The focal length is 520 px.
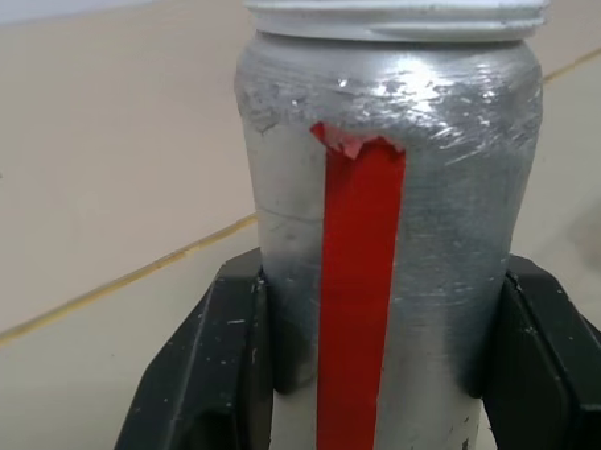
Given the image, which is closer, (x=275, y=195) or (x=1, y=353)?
(x=275, y=195)

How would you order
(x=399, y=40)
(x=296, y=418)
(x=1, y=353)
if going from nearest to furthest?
(x=399, y=40)
(x=296, y=418)
(x=1, y=353)

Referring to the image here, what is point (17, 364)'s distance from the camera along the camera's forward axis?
0.534 ft

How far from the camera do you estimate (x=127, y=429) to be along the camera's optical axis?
2.36 inches

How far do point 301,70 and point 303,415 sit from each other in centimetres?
5.5

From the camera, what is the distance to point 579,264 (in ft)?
0.606

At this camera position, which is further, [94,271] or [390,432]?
[94,271]

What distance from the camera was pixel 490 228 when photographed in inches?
2.66

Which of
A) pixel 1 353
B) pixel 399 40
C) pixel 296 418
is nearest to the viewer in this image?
pixel 399 40

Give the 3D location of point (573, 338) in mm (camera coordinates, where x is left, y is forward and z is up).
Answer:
(-36, 66, -15)

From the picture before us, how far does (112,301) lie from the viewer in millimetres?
186

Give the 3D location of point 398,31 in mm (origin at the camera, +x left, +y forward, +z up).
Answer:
(-11, 60, 23)

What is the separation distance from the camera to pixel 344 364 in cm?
6.9

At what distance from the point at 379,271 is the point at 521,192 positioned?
2.4 cm

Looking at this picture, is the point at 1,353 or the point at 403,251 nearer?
the point at 403,251

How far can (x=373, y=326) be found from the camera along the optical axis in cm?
6.7

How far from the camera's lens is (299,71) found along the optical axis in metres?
0.064

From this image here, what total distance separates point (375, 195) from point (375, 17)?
0.068ft

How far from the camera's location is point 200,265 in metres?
0.202

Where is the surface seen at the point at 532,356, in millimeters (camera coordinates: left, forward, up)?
(-31, 67, -17)

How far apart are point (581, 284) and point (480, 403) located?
0.111 m
